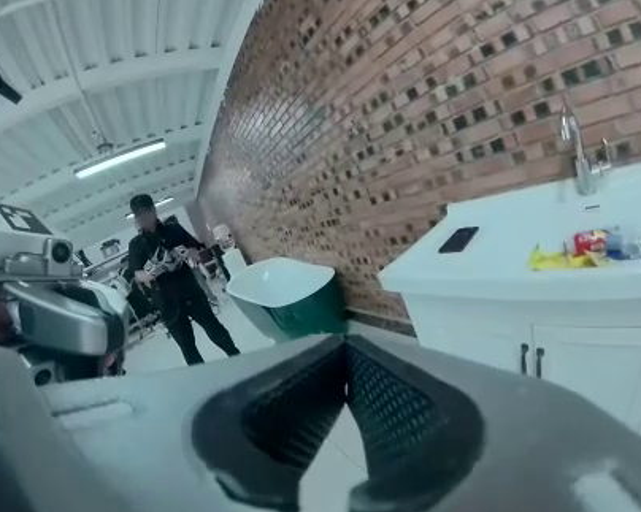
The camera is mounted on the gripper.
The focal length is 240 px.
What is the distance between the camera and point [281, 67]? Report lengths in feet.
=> 4.0 feet.
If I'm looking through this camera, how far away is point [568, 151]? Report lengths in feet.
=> 1.5 feet.
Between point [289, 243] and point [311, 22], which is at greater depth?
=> Point [289, 243].
